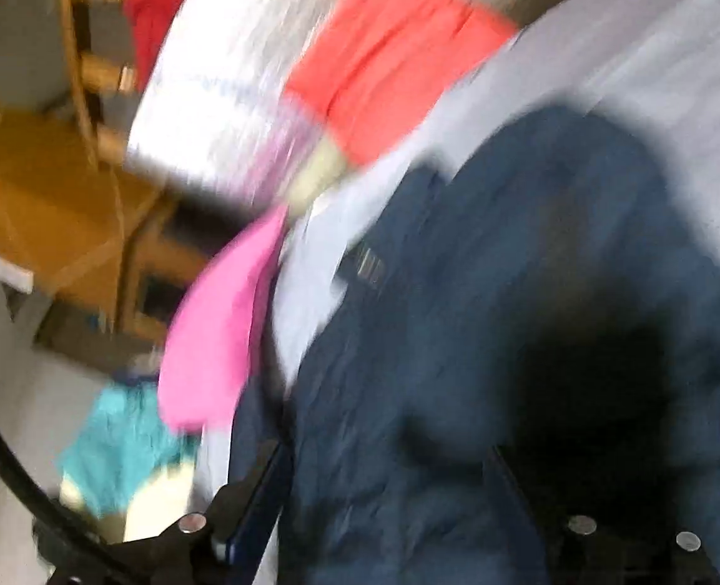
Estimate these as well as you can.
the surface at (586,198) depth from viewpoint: 18 cm
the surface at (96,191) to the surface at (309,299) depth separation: 30 cm
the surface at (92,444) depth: 82 cm
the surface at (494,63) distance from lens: 46 cm
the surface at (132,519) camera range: 70 cm
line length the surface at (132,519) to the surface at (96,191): 90 cm
